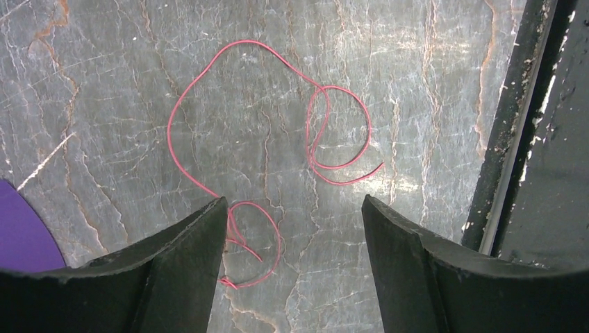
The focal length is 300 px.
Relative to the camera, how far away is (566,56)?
20.8 cm

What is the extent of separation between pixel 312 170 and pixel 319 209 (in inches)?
1.18

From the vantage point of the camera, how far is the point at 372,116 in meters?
0.210

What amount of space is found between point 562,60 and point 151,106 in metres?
0.286

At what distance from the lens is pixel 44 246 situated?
20.8cm

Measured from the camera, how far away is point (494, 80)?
20.9 cm

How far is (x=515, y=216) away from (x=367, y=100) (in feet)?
0.488

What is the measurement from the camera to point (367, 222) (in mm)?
142

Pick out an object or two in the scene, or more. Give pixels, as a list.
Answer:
- thin red wire [169,129]

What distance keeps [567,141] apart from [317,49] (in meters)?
0.197

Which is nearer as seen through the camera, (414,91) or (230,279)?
(414,91)

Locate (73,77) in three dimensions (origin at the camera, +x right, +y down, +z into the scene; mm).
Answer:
(-148, -59, 194)

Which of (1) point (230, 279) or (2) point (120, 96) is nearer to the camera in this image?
(2) point (120, 96)

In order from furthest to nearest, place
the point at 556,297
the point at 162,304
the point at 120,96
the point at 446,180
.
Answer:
the point at 446,180, the point at 120,96, the point at 162,304, the point at 556,297

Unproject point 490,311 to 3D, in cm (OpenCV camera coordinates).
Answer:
(3.4, 2.6, 5.3)

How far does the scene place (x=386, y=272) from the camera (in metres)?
0.111

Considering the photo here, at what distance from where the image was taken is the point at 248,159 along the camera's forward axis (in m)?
0.211

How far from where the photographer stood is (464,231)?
9.15 inches
